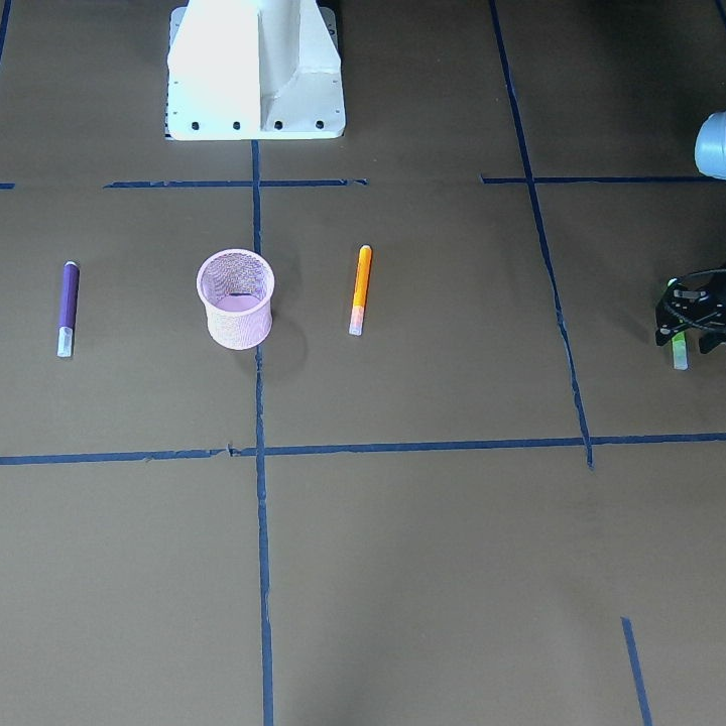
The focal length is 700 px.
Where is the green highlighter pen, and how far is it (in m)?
(680, 345), 0.916 m
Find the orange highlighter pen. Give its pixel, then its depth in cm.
(364, 258), 94.5 cm
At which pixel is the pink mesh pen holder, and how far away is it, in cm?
(235, 285), 91.1 cm
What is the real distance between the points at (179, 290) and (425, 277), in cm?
33.1
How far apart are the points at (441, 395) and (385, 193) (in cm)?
32.0
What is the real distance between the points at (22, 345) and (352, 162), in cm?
52.4
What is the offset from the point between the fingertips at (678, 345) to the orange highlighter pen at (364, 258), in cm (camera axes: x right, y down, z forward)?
-40.7, -11.9, 3.5
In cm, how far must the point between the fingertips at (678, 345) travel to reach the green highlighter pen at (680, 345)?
0.8
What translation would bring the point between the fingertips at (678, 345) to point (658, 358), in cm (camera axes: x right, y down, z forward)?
-2.3, 1.7, 0.3
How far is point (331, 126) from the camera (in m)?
1.031
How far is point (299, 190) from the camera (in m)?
1.002
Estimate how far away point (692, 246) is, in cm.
99.0
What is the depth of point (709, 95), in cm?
111.7
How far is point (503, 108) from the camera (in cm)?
107.7
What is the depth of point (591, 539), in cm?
81.0
